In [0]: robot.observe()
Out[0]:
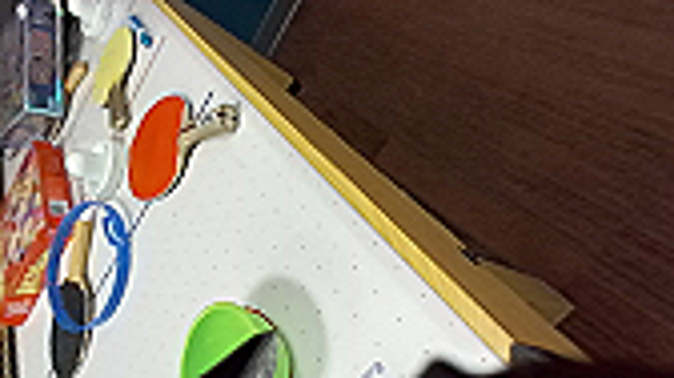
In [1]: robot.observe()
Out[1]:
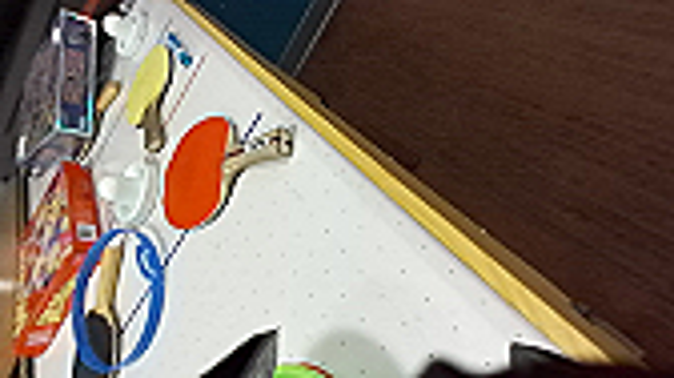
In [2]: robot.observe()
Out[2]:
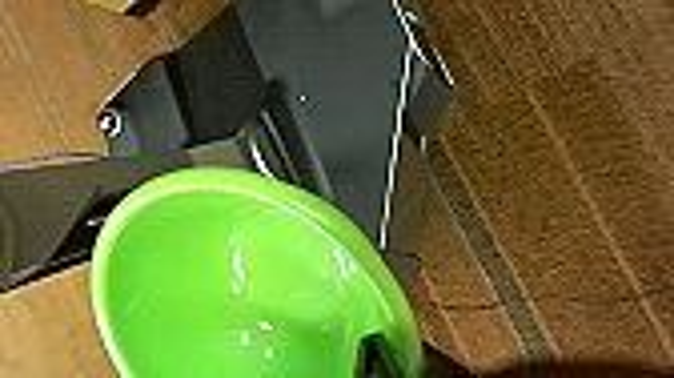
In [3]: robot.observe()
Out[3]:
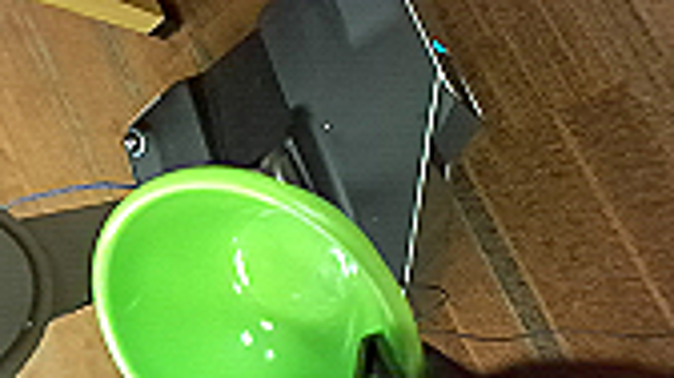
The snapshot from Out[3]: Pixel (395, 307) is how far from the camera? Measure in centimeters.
approximately 12.4 cm
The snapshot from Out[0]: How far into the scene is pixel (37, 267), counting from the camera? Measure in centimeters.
approximately 66.6 cm
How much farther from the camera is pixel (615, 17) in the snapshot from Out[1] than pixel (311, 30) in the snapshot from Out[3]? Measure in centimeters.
32.4 cm
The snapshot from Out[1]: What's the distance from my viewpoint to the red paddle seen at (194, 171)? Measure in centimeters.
approximately 47.9 cm
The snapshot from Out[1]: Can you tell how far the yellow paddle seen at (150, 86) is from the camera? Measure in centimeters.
approximately 64.6 cm
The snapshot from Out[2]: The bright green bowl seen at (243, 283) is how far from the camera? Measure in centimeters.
approximately 17.3 cm
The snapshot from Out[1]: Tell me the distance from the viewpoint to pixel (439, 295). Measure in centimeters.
approximately 24.3 cm
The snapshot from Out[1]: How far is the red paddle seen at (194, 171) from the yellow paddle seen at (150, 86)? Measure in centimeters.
approximately 27.2 cm
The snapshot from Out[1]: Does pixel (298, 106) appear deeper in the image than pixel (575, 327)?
yes
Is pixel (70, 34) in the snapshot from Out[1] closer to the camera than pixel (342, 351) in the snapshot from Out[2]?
no
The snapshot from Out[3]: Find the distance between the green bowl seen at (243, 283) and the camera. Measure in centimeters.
approximately 17.3 cm
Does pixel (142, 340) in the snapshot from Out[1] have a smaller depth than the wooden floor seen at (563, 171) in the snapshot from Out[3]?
yes
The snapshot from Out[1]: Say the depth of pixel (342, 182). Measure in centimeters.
approximately 32.2 cm
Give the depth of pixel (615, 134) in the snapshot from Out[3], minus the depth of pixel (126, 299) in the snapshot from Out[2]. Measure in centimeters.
48.4 cm
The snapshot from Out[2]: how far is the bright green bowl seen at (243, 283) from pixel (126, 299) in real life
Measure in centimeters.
approximately 4.9 cm
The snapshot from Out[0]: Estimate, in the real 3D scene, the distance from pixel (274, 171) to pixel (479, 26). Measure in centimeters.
approximately 96.0 cm
